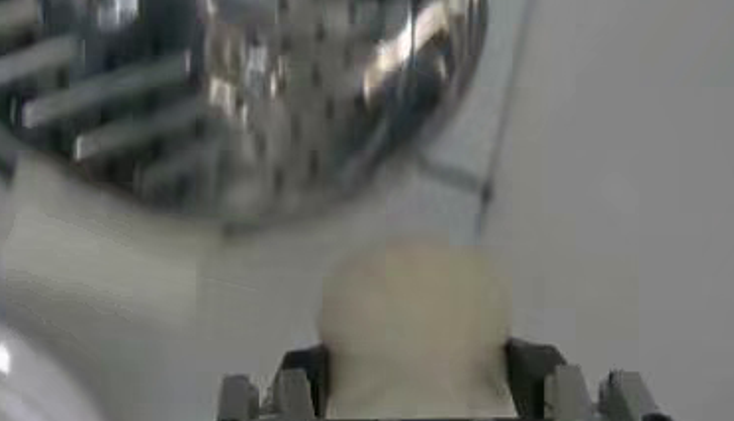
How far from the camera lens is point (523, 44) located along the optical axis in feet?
2.120

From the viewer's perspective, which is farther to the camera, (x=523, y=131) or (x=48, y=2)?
(x=523, y=131)

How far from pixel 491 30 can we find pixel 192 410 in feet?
1.470

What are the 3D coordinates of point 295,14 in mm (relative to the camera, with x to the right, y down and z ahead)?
(-42, -116, 386)

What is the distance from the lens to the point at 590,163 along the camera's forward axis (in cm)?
64.7

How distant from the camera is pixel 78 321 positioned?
0.446 meters

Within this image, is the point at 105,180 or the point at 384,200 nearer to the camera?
the point at 105,180

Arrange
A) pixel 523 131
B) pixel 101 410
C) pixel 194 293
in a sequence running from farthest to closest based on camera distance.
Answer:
pixel 523 131 → pixel 101 410 → pixel 194 293

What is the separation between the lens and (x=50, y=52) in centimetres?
32.1

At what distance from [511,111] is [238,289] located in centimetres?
31.8

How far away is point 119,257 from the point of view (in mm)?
277

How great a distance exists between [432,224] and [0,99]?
37.1 cm

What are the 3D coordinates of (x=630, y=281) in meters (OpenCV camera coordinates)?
(0.264, 0.071, 0.643)

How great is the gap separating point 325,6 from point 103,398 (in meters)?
0.299

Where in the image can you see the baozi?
[416, 327]

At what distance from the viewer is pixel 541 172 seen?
62.0cm

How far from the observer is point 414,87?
38.1 centimetres

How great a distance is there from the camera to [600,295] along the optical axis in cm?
62.8
